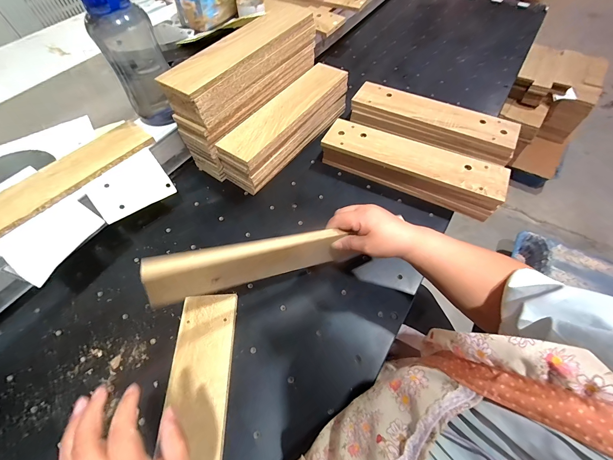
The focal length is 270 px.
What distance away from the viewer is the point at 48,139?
22.33 inches

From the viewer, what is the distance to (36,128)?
59.4cm

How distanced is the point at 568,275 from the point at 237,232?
140.9 cm

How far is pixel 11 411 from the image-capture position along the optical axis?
40.2 cm

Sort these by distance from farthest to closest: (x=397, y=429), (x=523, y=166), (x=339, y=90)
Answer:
(x=523, y=166) → (x=339, y=90) → (x=397, y=429)

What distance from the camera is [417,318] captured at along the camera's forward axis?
566 millimetres

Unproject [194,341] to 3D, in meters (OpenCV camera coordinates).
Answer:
(-0.181, 0.181, 0.439)

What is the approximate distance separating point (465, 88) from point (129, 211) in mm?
927

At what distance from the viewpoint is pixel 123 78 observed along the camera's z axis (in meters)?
0.504

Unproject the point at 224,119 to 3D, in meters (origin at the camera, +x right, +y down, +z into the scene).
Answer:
(-0.163, -0.219, 0.538)

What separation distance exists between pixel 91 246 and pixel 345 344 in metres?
0.531

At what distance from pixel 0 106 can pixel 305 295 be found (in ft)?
2.720

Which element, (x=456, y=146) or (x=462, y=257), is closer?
(x=462, y=257)

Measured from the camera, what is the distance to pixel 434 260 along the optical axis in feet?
1.153

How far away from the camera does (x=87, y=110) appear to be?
0.631 metres

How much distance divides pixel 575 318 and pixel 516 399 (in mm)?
92

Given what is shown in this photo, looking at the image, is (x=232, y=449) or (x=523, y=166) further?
(x=523, y=166)

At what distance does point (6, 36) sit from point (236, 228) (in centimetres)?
186.5

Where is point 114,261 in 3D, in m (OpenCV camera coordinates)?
(-0.377, 0.062, 0.532)

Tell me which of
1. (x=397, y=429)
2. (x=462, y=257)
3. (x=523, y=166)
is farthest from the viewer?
(x=523, y=166)

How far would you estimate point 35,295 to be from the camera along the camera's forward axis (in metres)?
0.505

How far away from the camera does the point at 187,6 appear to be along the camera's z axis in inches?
29.15

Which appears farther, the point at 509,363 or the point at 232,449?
the point at 232,449
